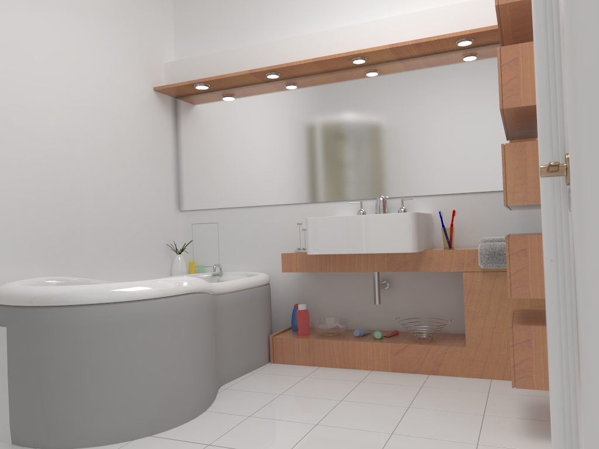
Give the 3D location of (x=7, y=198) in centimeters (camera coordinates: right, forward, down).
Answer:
(-153, 271, -14)

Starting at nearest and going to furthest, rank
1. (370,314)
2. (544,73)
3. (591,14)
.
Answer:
(591,14) → (544,73) → (370,314)

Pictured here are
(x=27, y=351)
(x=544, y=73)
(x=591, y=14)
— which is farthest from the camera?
(x=27, y=351)

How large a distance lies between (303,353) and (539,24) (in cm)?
248

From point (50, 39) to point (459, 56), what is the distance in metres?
2.44

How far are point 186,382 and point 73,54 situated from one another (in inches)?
83.0

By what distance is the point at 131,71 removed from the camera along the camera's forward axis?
3620mm

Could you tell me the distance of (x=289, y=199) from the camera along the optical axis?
12.1 ft

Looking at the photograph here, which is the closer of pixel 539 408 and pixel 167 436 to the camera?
pixel 167 436

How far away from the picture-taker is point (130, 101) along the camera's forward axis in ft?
11.8

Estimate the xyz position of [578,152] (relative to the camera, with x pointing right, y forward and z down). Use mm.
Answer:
(218, 406, -56)

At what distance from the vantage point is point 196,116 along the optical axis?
13.1 ft

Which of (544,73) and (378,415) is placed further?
(378,415)

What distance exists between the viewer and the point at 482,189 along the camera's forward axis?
124 inches

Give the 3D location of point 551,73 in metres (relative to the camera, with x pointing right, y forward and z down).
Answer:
(0.56, 1.15, -0.34)

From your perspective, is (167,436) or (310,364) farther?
(310,364)

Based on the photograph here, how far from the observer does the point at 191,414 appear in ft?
7.78

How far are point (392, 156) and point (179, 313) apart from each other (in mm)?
1765

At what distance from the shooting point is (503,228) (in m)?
3.12

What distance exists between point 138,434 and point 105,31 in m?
2.55

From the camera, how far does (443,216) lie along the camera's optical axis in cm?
326

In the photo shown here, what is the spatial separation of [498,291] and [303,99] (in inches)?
71.7

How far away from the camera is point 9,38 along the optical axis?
2.76 meters
